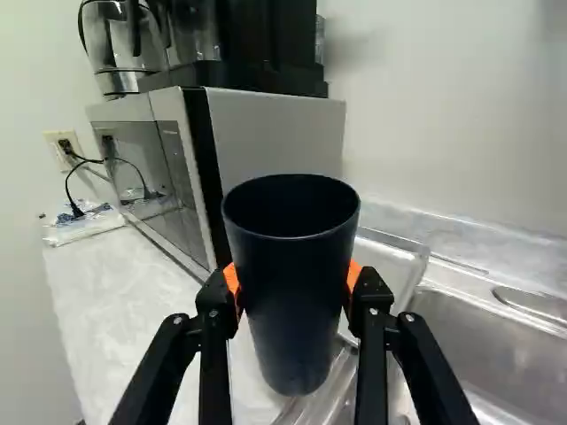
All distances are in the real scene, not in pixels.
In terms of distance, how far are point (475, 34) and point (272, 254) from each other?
0.54 metres

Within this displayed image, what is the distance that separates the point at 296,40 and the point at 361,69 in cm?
20.8

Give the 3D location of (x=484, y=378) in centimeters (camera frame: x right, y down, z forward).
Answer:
(35.0, 28.5, 37.2)

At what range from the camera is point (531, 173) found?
1.213 ft

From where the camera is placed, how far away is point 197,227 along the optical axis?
305mm

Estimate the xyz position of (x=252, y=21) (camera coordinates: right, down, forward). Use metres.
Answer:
(-0.059, -0.305, 0.316)

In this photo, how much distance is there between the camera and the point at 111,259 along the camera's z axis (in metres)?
0.48

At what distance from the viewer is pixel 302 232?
175mm

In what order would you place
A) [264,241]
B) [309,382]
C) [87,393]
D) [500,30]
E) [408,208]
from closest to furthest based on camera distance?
[264,241] < [309,382] < [87,393] < [500,30] < [408,208]

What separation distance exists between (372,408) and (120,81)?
26.35 inches

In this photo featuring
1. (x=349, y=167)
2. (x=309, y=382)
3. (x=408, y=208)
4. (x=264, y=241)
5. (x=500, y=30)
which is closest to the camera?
(x=264, y=241)

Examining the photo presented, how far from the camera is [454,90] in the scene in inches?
15.59

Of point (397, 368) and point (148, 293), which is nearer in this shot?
point (397, 368)

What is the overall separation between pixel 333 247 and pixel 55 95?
887 millimetres

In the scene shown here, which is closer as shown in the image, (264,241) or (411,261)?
(264,241)

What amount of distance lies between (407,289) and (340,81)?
0.50 meters

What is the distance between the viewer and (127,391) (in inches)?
3.35

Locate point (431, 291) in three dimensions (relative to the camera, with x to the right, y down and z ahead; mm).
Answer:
(263, 132, 398)

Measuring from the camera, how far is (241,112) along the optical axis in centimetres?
27.2

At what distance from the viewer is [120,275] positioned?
1.419 feet

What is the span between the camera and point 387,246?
524 mm

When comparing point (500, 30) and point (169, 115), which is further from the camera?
point (500, 30)

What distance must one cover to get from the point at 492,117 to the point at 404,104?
159 millimetres
